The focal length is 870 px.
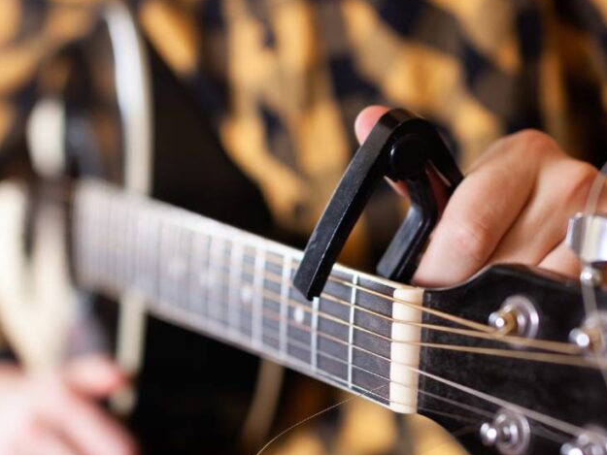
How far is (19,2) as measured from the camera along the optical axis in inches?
33.7

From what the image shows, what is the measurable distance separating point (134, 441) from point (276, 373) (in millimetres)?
143

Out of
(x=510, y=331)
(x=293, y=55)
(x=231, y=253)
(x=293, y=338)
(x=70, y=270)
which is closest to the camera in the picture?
(x=510, y=331)

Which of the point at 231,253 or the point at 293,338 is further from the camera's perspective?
the point at 231,253

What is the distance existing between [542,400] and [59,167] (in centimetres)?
65

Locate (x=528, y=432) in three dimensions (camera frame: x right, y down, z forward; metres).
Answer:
(0.08, 0.08, 0.32)

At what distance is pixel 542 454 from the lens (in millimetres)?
322

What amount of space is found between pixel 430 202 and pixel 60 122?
578mm

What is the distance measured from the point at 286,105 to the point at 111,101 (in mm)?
210

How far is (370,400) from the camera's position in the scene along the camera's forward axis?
39 cm

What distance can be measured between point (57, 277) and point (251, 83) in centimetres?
31

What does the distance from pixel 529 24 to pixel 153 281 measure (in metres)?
0.35

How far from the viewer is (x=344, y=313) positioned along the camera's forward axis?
1.30 ft

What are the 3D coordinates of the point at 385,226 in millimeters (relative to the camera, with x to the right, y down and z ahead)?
(54, -1, 578)

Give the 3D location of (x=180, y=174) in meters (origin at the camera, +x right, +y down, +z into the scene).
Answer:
(-0.11, -0.05, 0.75)

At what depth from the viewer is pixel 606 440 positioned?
301mm

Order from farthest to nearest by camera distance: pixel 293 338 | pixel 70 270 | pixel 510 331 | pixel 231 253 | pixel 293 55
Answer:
1. pixel 70 270
2. pixel 293 55
3. pixel 231 253
4. pixel 293 338
5. pixel 510 331

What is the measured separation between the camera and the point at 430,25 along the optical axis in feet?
1.91

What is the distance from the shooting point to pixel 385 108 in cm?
40

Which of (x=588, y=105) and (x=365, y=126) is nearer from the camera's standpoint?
(x=365, y=126)

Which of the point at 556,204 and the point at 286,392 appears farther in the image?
the point at 286,392

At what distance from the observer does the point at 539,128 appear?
1.73 ft

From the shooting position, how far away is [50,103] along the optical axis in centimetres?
89
